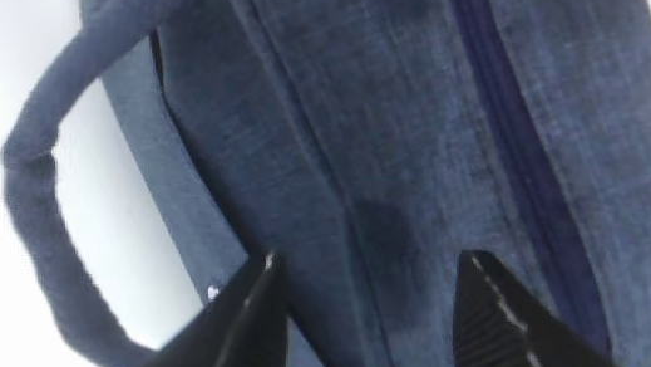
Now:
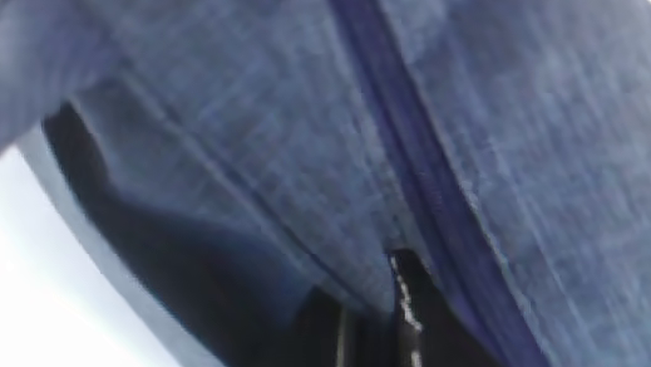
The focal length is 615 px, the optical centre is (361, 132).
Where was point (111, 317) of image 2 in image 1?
[130, 208]
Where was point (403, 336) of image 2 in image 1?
on the gripper
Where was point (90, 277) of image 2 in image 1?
[124, 170]
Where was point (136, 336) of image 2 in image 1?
[146, 230]
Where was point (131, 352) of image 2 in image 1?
[138, 243]
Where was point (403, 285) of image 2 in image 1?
on the gripper
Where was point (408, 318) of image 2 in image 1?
on the gripper
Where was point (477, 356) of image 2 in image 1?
on the gripper
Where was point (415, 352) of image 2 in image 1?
on the gripper
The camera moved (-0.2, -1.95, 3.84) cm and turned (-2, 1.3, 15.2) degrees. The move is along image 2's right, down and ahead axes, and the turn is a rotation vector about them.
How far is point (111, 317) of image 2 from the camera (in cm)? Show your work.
In image 1: (130, 208)
Lens distortion: small
With the camera's turn undone = (130, 208) rotated by (2, -1.3, -15.2) degrees = (141, 247)
Parallax in y = 247 − 317 = -70 px
Pixels from centre = 247 − 132 = 115 px
Depth = (focal length × move down − pixels from centre × move ahead) ÷ parallax = (615 × (-1.95) − 115 × 3.84) ÷ (-70) = (-1199.25 − 441.6) ÷ (-70) = -1640.85 ÷ (-70) = 23.4 cm
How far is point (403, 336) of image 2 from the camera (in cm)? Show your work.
In image 1: it moves with the camera, so can't triangulate
Estimated depth ≈ 8.9 cm
